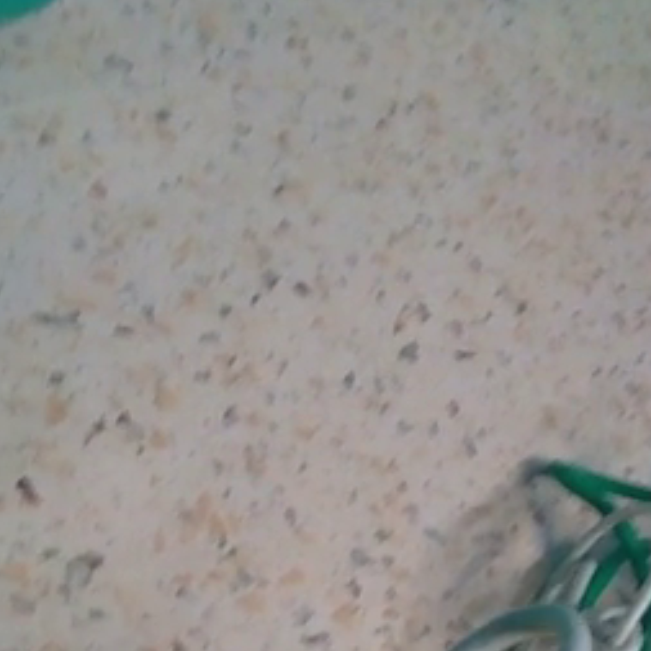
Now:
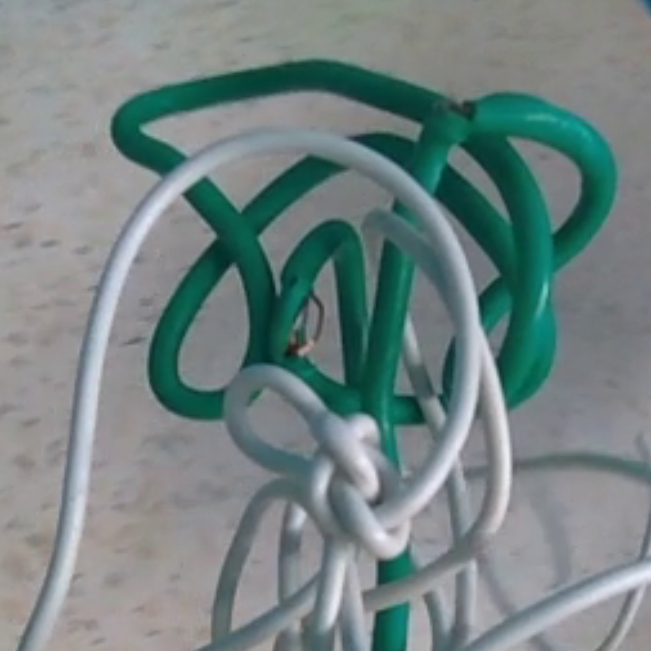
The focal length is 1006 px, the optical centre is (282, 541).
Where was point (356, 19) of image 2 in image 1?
out of view
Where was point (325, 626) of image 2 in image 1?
moved
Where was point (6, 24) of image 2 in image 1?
out of view
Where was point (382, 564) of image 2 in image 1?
moved
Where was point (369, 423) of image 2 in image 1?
moved
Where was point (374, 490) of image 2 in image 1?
moved
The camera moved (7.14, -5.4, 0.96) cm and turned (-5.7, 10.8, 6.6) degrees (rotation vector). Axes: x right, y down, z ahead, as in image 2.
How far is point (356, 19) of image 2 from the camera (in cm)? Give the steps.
Same point in image 1: out of view, so can't triangulate
Estimated depth ≈ 31.4 cm
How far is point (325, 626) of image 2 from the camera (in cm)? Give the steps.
Same point in image 1: it moved, so can't triangulate
Estimated depth ≈ 7.9 cm
